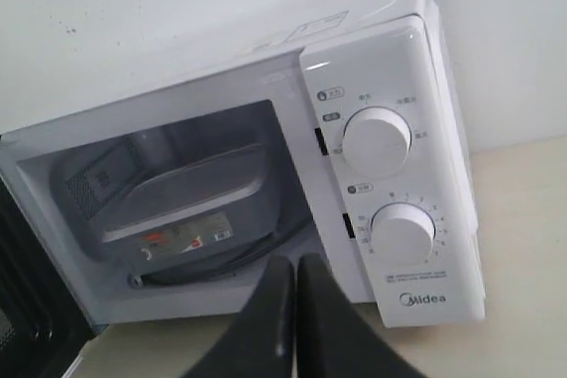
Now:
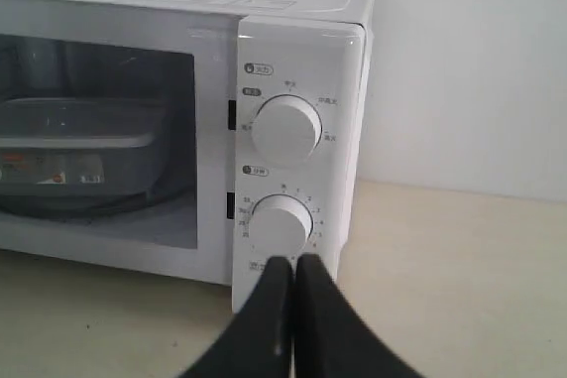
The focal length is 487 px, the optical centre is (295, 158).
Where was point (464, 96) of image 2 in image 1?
[563, 33]
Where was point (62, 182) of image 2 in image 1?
[200, 245]
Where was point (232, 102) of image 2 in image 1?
[318, 130]
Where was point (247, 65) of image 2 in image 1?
[319, 94]
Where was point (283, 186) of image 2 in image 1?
[392, 194]
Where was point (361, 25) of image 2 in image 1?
[416, 14]
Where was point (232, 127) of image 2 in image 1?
[326, 153]
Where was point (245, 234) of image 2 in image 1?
[371, 251]
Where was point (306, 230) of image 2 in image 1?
[429, 231]
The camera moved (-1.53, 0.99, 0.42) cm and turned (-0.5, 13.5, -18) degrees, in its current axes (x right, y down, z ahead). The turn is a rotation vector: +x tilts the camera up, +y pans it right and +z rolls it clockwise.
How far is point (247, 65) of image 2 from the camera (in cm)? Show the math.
Same point in image 1: (319, 94)
Lens distortion: small
With the camera's turn undone = (319, 94) rotated by (0.5, -13.5, 18) degrees = (225, 82)
Disparity in x = 225 − 247 = -22 px
Pixels from centre = 225 − 295 = -70 px
Depth = (focal length × move right − pixels from centre × move ahead) / disparity = (487 × (-1.53) − (-70) × 0.42) / (-22) = (-745.11 − (-29.4)) / (-22) = -715.71 / (-22) = 32.5 cm
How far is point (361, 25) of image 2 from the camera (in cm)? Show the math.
Same point in image 1: (416, 14)
Lens distortion: small
With the camera's turn undone = (416, 14) rotated by (0.5, -13.5, 18) degrees = (338, 40)
Disparity in x = 338 − 361 = -23 px
Pixels from centre = 338 − 295 = 43 px
Depth = (focal length × move right − pixels from centre × move ahead) / disparity = (487 × (-1.53) − 43 × 0.42) / (-23) = (-745.11 − 18.06) / (-23) = -763.17 / (-23) = 33.2 cm
